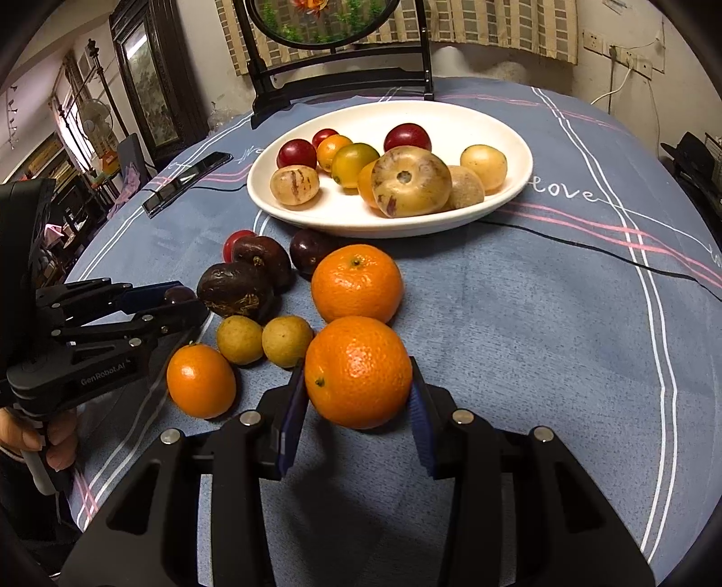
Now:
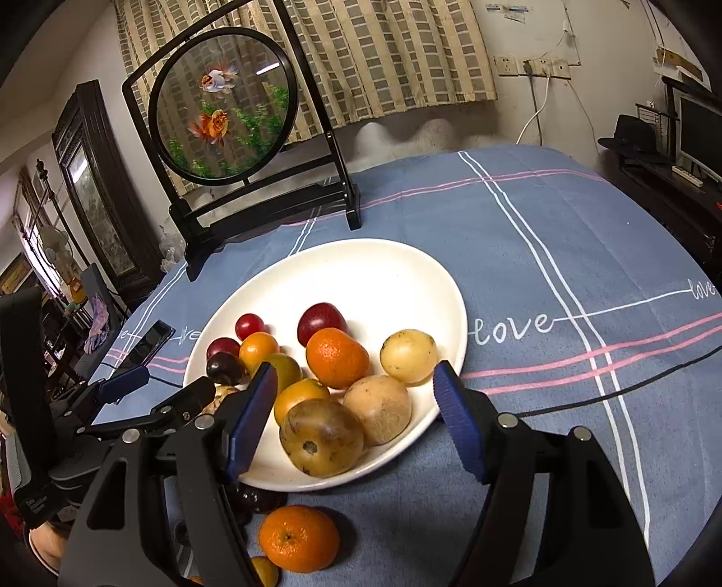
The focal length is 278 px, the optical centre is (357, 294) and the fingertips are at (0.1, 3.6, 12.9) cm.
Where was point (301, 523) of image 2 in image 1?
[374, 252]
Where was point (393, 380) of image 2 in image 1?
[472, 170]
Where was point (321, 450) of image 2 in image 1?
[415, 182]
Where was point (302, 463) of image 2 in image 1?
[389, 194]
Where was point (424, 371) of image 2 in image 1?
[496, 177]
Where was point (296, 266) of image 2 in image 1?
[377, 111]
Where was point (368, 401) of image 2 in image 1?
[453, 174]
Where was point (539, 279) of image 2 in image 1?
[588, 175]
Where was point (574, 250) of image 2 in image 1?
[620, 173]
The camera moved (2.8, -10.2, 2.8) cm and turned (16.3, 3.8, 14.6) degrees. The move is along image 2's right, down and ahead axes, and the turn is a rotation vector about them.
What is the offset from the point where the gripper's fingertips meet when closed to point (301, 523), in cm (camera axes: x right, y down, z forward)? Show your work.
Same point in image 1: (374, 252)
Lens distortion: too large to triangulate
Estimated depth ≈ 10.6 cm
Right of the camera ≈ -3.0 cm
Down from the camera ≈ 11.9 cm
From the fingertips = (right, down, depth) - fingertips = (-3.0, 11.9, 10.6) - (0.1, 3.6, 12.9) = (-3.1, 8.3, -2.3) cm
Between the fingers? no
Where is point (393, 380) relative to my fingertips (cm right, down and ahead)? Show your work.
Same point in image 1: (472, 170)
Lens distortion: too large to triangulate
Estimated depth ≈ 16.2 cm
Right of the camera ≈ 2.2 cm
Down from the camera ≈ 5.2 cm
From the fingertips = (right, down, depth) - fingertips = (2.2, 5.2, 16.2) - (0.1, 3.6, 12.9) = (2.1, 1.6, 3.3) cm
Between the fingers? no
